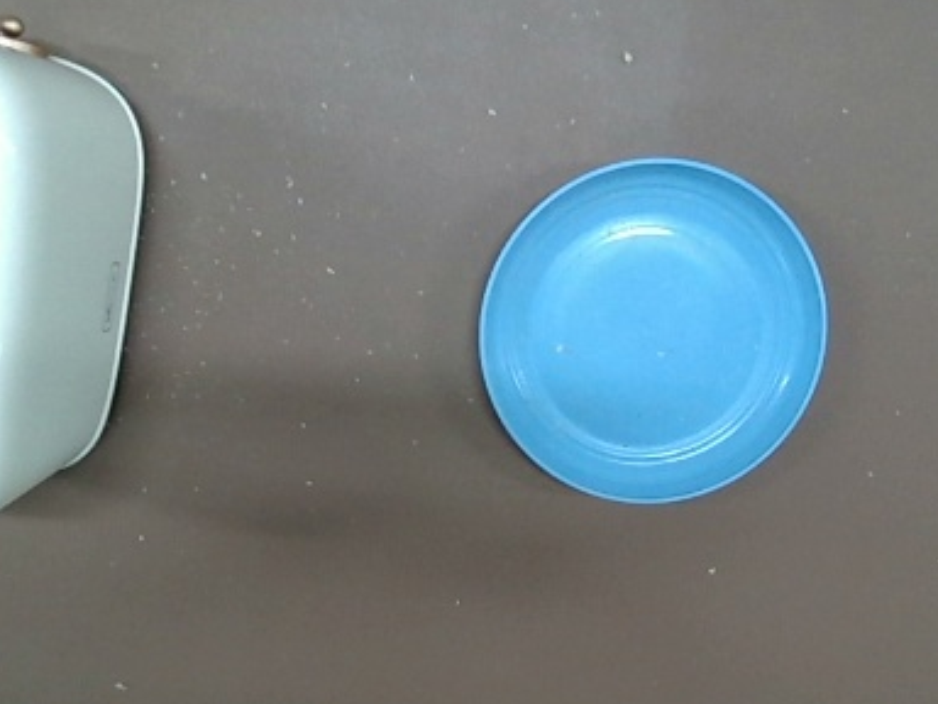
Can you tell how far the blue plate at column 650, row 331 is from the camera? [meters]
The camera is 0.554 m from the blue plate at column 650, row 331.

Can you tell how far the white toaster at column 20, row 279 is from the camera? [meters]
The camera is 0.395 m from the white toaster at column 20, row 279.

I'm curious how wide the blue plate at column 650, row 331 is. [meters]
That'd be about 0.200 m.

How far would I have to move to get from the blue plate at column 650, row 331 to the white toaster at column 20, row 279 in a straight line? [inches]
About 13.2 in, straight-line.

